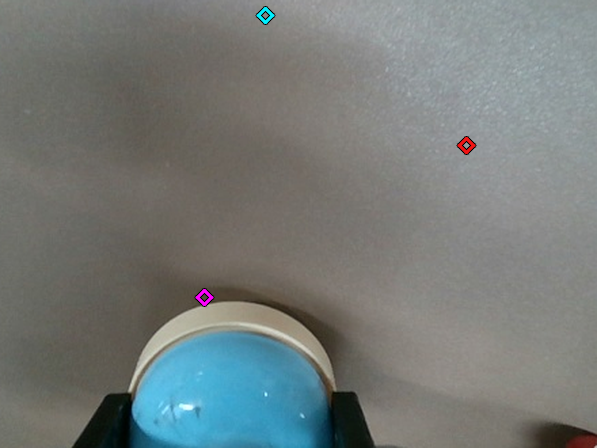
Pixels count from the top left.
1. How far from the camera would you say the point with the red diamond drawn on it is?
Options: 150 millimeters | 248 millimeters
150 millimeters
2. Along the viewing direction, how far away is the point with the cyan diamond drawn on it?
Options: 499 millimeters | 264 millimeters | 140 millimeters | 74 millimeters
140 millimeters
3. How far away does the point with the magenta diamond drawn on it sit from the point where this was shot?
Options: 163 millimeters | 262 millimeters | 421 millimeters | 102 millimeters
163 millimeters
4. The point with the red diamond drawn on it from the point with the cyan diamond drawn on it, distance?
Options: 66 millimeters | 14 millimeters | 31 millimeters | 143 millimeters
66 millimeters
